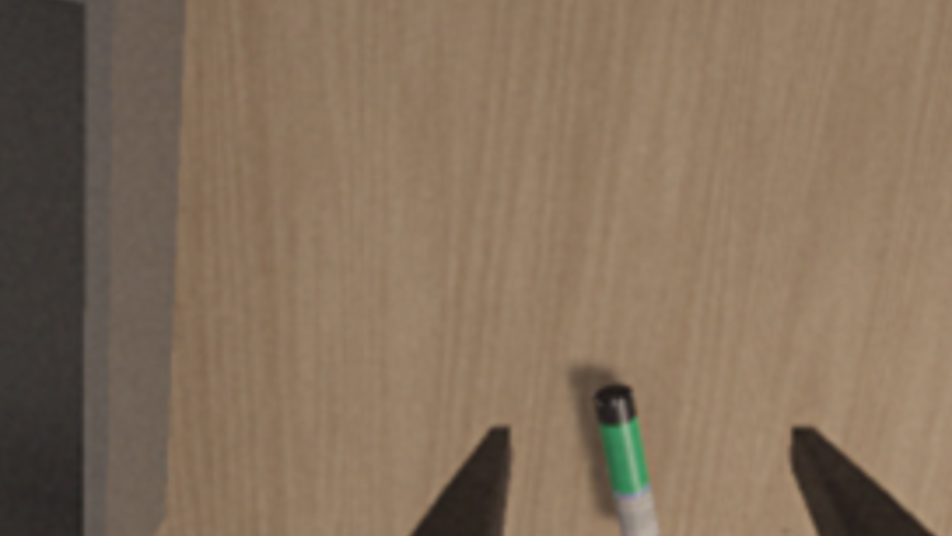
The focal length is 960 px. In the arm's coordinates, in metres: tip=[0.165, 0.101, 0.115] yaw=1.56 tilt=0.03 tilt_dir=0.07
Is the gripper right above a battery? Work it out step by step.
Battery: at (624, 464)
Going straight down, the gripper lands at: (616, 208)
Offset right in the picture ≈ 0.003 m
Offset up in the picture ≈ -0.065 m
Picture right, in the arm's axes = (cos(yaw), sin(yaw)) = (cos(1.56), sin(1.56)) = (0.011, 1.000)
Picture up, in the arm's axes = (-sin(yaw), cos(yaw)) = (-1.000, 0.011)
Move = offset right · picture right + offset up · picture up = 0.003 · (0.011, 1.000) + (-0.065) · (-1.000, 0.011) = (0.065, 0.002) m
Goal = tip + move = (0.165, 0.101) + (0.065, 0.002) = (0.230, 0.103) m
Length of the move = √(0.065² + 0.002²) = 0.065 m
Lined up (within 0.02 m)? 0.065 ≥ 0.02, so no
